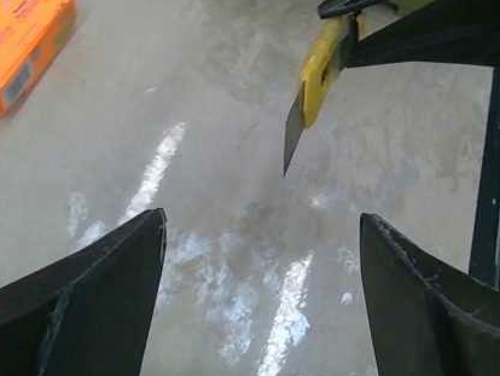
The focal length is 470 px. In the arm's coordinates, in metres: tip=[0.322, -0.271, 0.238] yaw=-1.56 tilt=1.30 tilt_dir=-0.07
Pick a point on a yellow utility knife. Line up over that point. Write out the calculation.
Yellow utility knife: pixel (342, 32)
Where the gripper would land: (192, 305)
Gap right in the image ≈ 0.039 m
Gap up in the image ≈ 0.095 m
Image right, in the arm's axes = (cos(yaw), sin(yaw)) = (cos(-1.56), sin(-1.56)) = (0.011, -1.000)
Image up, in the arm's axes = (-sin(yaw), cos(yaw)) = (1.000, 0.011)
Move = gap right * image right + gap up * image up = 0.039 * (0.011, -1.000) + 0.095 * (1.000, 0.011) = (0.095, -0.038) m
New position = tip + move = (0.322, -0.271) + (0.095, -0.038) = (0.417, -0.309) m
Length of the move = sqrt(0.095^2 + (-0.038)^2) = 0.102 m
Lined up already (within 0.02 m)? 0.102 >= 0.02, so no
